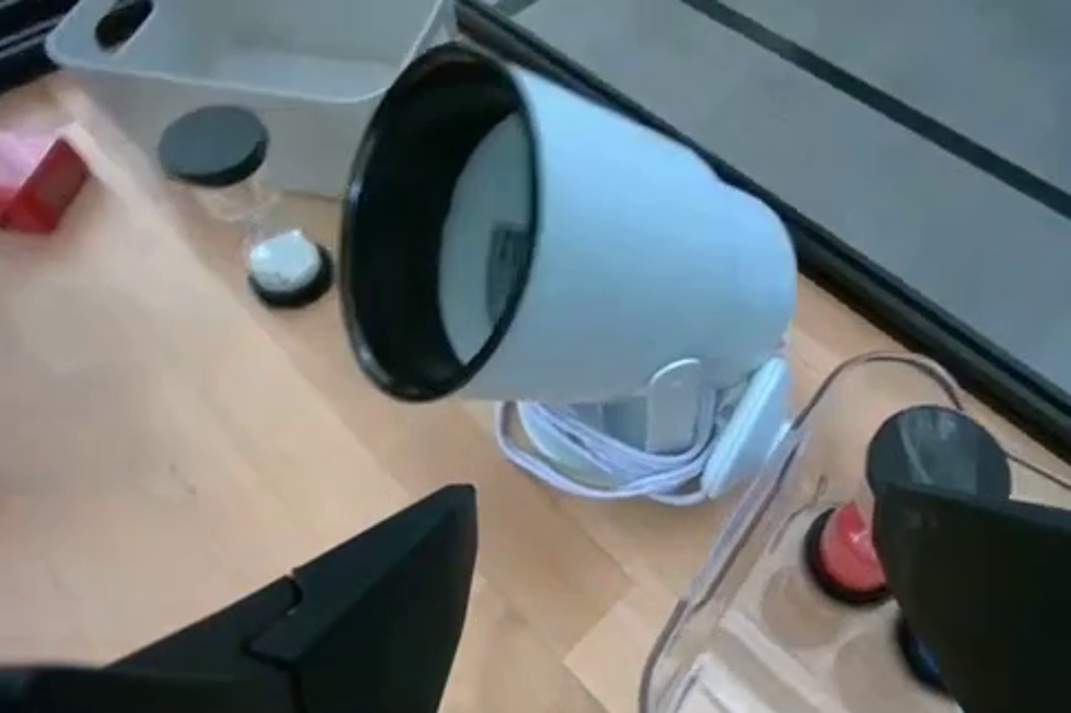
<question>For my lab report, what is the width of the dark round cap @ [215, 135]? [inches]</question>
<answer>1.9 in.</answer>
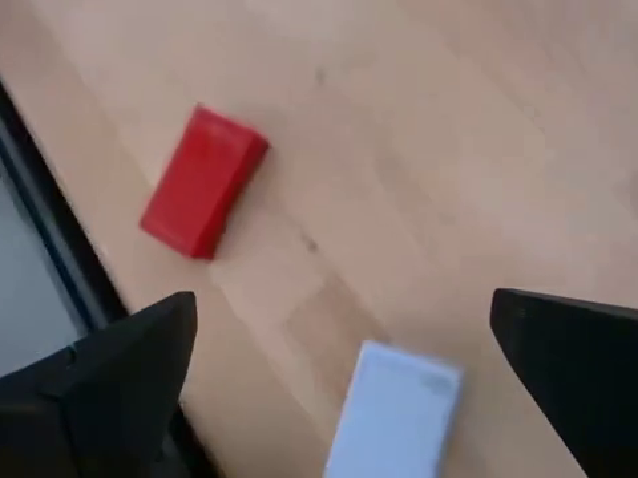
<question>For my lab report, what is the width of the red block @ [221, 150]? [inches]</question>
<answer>1.3 in.</answer>
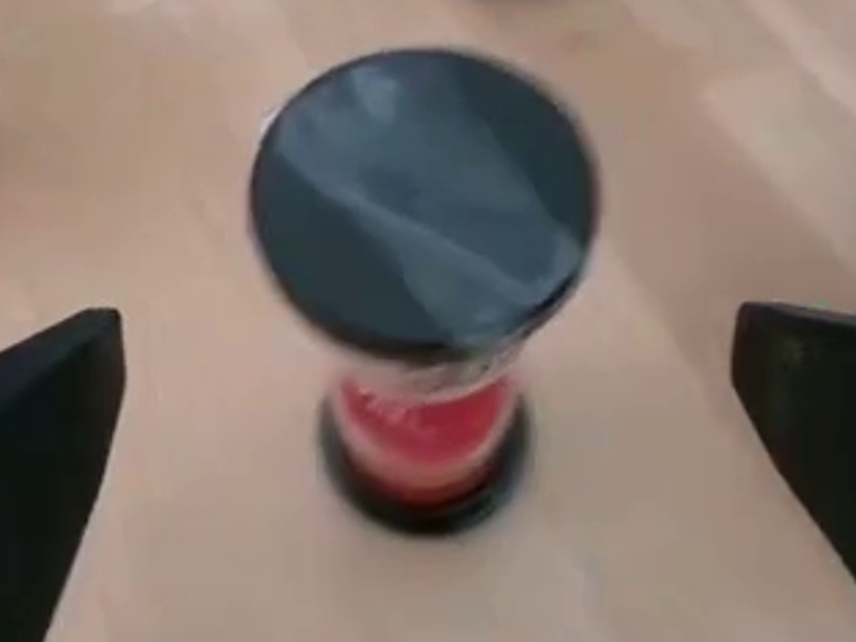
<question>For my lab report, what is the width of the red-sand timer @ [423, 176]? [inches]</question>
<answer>1.5 in.</answer>
